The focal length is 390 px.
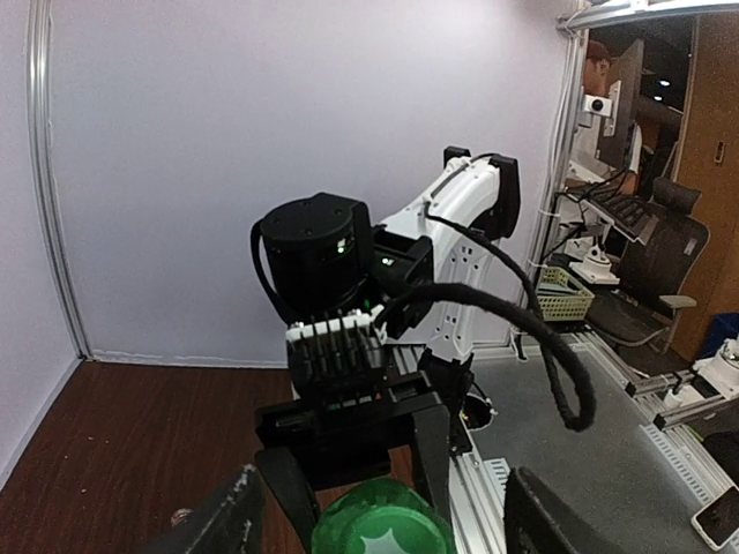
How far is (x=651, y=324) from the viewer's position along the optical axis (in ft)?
5.38

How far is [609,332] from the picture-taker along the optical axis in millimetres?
1556

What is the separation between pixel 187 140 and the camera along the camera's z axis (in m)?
0.59

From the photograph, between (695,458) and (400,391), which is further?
(695,458)

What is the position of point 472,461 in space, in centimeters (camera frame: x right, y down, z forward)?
(15.1, 27.8, 57.6)

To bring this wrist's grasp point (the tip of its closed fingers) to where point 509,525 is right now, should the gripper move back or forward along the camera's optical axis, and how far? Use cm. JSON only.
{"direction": "back", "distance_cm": 2.5}

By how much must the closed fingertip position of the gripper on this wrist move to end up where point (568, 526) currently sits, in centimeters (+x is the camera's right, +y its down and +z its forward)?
(3.6, -0.7, -3.3)

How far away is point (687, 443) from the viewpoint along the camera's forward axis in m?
0.58

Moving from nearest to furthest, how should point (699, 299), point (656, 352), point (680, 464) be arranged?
point (680, 464) < point (656, 352) < point (699, 299)

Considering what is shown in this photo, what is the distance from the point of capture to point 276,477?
171 mm

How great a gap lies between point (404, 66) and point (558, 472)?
0.73m

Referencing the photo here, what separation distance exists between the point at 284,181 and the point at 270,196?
3.7 cm

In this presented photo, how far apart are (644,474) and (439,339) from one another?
0.46 meters

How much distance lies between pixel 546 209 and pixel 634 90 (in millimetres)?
310

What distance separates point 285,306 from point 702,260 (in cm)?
280.7

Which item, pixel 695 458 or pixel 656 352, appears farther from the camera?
pixel 656 352

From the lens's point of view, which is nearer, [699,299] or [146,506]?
[146,506]

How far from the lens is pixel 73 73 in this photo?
1.603ft

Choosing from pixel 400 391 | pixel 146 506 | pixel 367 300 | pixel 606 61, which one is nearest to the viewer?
pixel 400 391

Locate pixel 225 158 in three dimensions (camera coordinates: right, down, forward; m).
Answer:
(-0.270, -0.229, 0.621)

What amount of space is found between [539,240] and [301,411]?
700mm

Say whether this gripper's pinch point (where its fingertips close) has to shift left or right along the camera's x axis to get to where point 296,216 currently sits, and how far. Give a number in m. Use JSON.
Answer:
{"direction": "left", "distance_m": 0.053}

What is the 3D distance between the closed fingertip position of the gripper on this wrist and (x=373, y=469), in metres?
0.14

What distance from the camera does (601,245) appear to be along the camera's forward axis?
1291 mm

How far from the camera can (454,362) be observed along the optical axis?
0.56 metres

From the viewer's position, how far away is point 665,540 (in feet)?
1.31

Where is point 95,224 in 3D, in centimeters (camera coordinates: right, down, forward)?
(-56.5, -12.8, 62.4)
